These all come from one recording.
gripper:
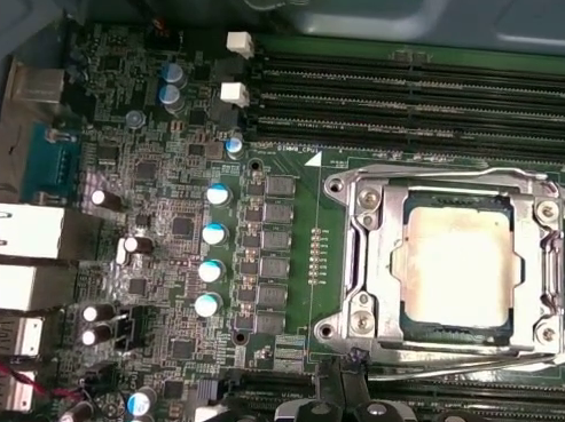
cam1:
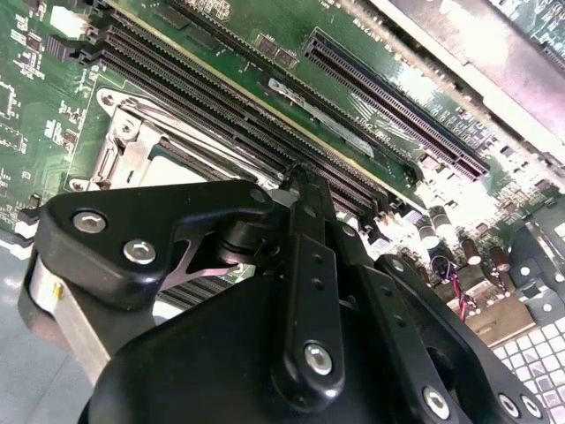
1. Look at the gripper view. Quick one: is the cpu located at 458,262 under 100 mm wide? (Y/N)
Y
